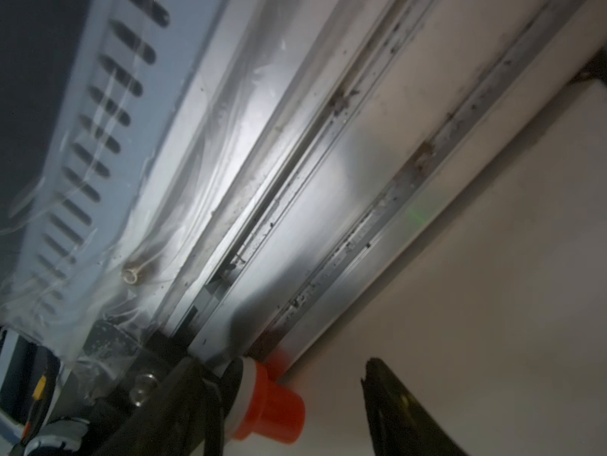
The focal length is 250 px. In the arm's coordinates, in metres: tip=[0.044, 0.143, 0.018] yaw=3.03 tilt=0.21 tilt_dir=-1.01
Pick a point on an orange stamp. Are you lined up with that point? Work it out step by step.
Orange stamp: pixel (271, 411)
Going straight down, the gripper lands at: (287, 342)
Gap right in the picture: about -0.004 m
Gap up in the picture: about -0.015 m
Picture right, in the arm's axes = (cos(yaw), sin(yaw)) = (cos(3.03), sin(3.03)) = (-0.994, 0.111)
Picture up, in the arm's axes = (-sin(yaw), cos(yaw)) = (-0.111, -0.994)
Move = gap right * picture right + gap up * picture up = -0.004 * (-0.994, 0.111) + (-0.015) * (-0.111, -0.994) = (0.006, 0.014) m
New position = tip + move = (0.044, 0.143) + (0.006, 0.014) = (0.050, 0.157) m
Distance to move = sqrt(0.006^2 + 0.014^2) = 0.015 m
Lined up (within 0.02 m)? 0.015 < 0.02, so yes
